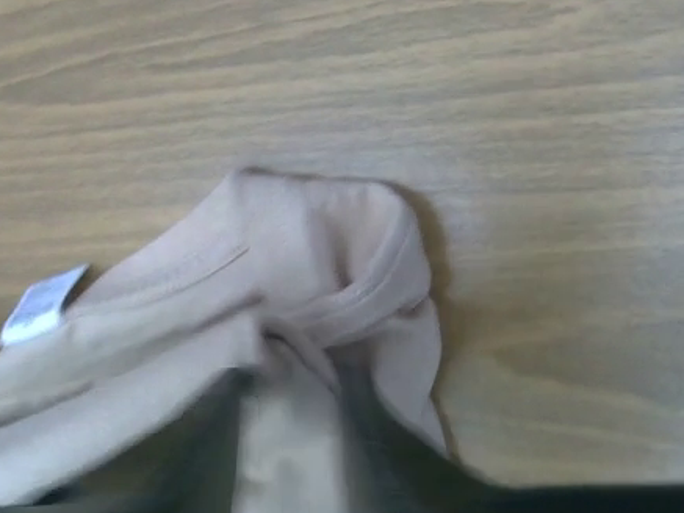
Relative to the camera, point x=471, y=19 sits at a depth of 0.180 m.
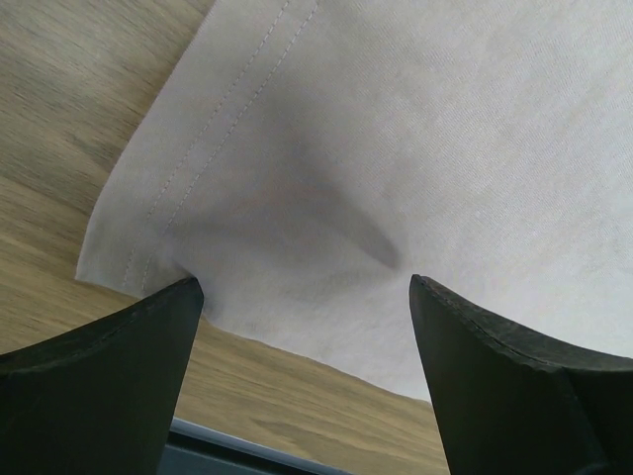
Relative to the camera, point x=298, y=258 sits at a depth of 0.151 m.
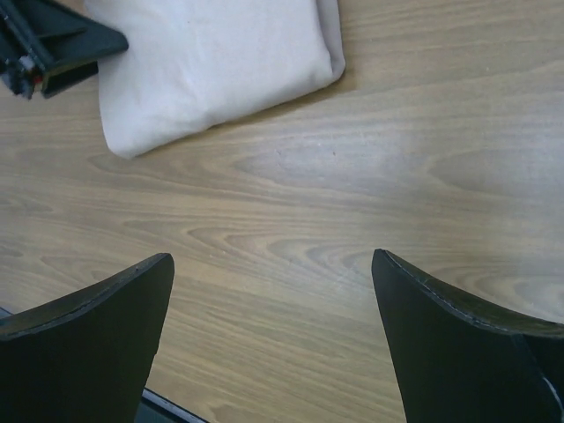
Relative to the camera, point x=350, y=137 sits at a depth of 0.242 m.
